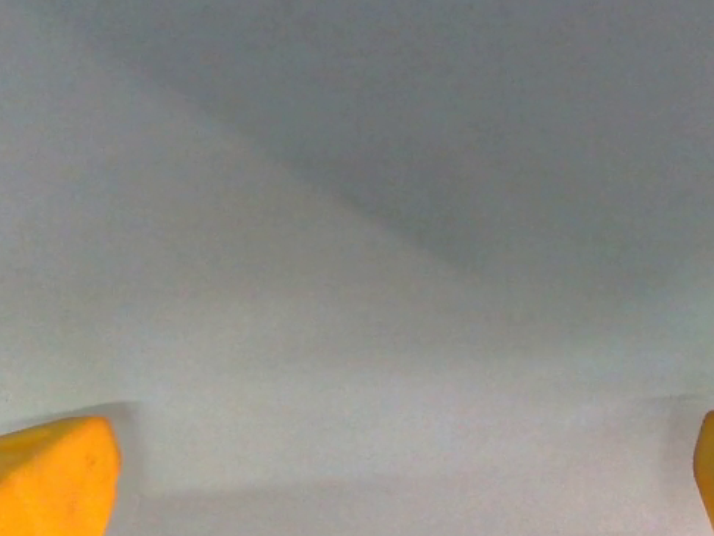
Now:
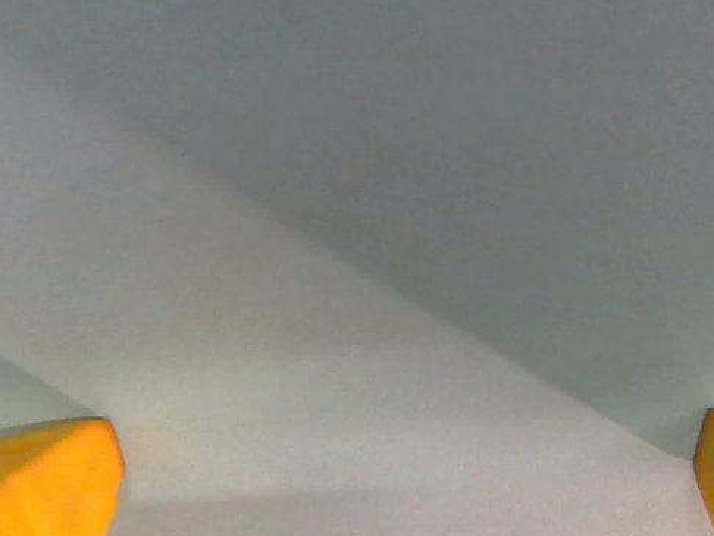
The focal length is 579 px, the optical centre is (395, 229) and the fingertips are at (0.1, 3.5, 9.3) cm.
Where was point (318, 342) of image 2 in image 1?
[319, 329]
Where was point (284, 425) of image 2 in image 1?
[284, 413]
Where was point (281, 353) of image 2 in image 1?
[284, 340]
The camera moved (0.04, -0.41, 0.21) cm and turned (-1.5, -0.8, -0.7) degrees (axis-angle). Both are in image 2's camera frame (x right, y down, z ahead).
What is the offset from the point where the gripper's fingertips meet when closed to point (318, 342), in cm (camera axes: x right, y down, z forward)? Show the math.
Same point in image 1: (319, 329)
Lens distortion: small
Corrected for the turn = (319, 329) rotated by (1.5, 0.8, 0.7) degrees = (326, 312)
Shift in y = 312 - 342 = -30 px
Pixels from centre = 312 - 229 = 83 px
Depth = (focal length · move down - pixels from centre · move ahead) / shift = (579 · (-0.41) - 83 · 0.21) / (-30) = (-237.39 - 17.43) / (-30) = -254.82 / (-30) = 8.5 cm
Right of the camera = (x - centre x) · depth / focal length = (318 - 395) · 8.5 / 579 = -1.1 cm
Down from the camera = (y - centre y) · depth / focal length = (342 - 229) · 8.5 / 579 = 1.7 cm
Offset = (right, down, depth) - fingertips = (-1.1, 1.7, 8.5) - (0.1, 3.5, 9.3) = (-1.2, -1.8, -0.8) cm
Between the fingers? no
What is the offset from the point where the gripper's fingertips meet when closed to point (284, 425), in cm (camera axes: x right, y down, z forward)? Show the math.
Same point in image 1: (284, 413)
Lens distortion: small
Corrected for the turn = (284, 413) rotated by (1.5, 0.8, 0.7) degrees = (291, 395)
Shift in y = 395 - 425 = -30 px
Pixels from centre = 395 - 229 = 166 px
Depth = (focal length · move down - pixels from centre · move ahead) / shift = (579 · (-0.41) - 166 · 0.21) / (-30) = (-237.39 - 34.86) / (-30) = -272.25 / (-30) = 9.1 cm
Right of the camera = (x - centre x) · depth / focal length = (284 - 395) · 9.1 / 579 = -1.7 cm
Down from the camera = (y - centre y) · depth / focal length = (425 - 229) · 9.1 / 579 = 3.1 cm
Offset = (right, down, depth) - fingertips = (-1.7, 3.1, 9.1) - (0.1, 3.5, 9.3) = (-1.8, -0.4, -0.2) cm
Between the fingers? yes
